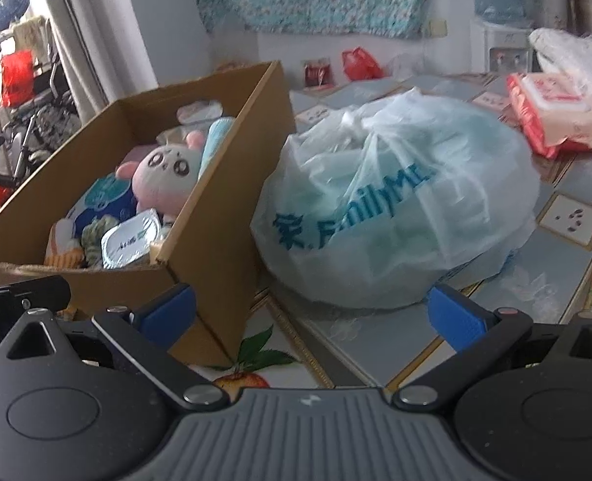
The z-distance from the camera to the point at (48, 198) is 38.3 centimetres.
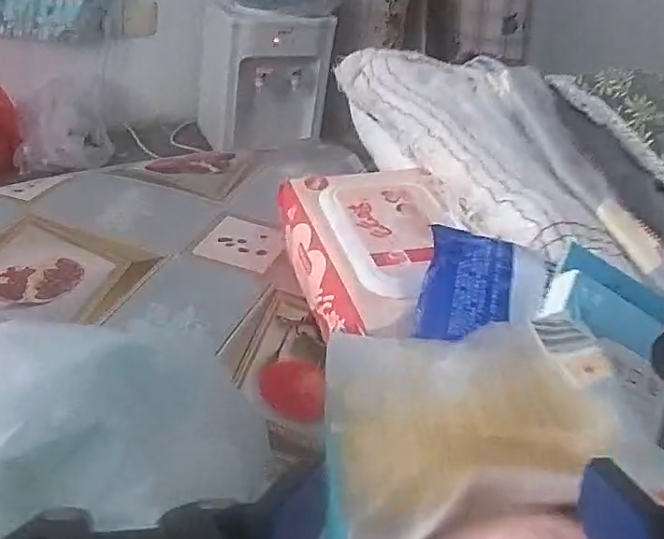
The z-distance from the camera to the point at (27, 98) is 158.5 centimetres.
